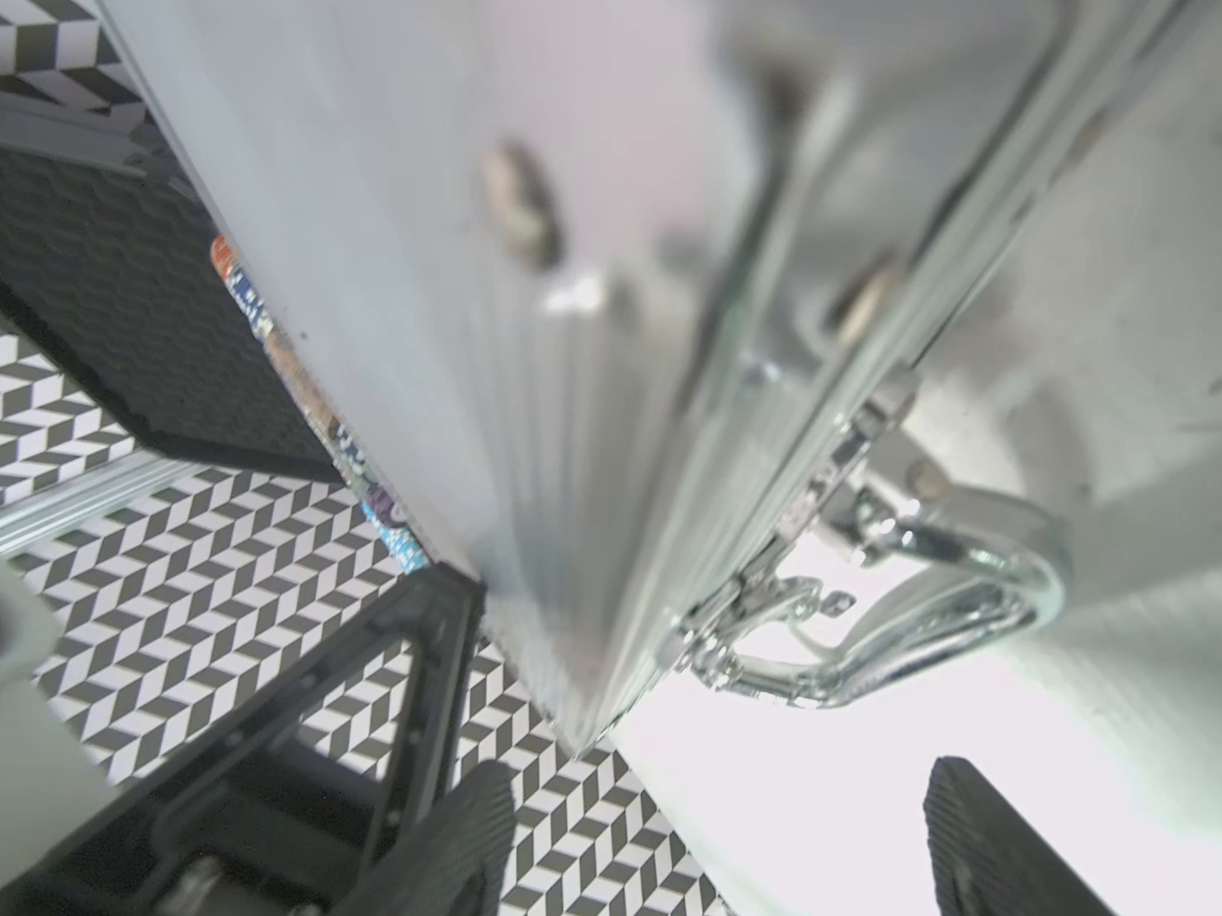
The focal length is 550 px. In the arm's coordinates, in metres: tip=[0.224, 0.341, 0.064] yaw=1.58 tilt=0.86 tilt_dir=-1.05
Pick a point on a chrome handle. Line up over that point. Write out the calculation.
Chrome handle: at (931, 626)
Where the gripper would land: (882, 551)
Gap right in the picture ≈ 0.015 m
Gap up in the picture ≈ -0.005 m
Picture right, in the arm's axes = (cos(yaw), sin(yaw)) = (cos(1.58), sin(1.58)) = (-0.009, 1.000)
Picture up, in the arm's axes = (-sin(yaw), cos(yaw)) = (-1.000, -0.009)
Move = gap right · picture right + gap up · picture up = 0.015 · (-0.009, 1.000) + (-0.005) · (-1.000, -0.009) = (0.005, 0.015) m
Goal = tip + move = (0.224, 0.341) + (0.005, 0.015) = (0.229, 0.356) m
Distance to move = √(0.005² + 0.015²) = 0.016 m
Already lined up (within 0.02 m)? 0.016 < 0.02, so yes
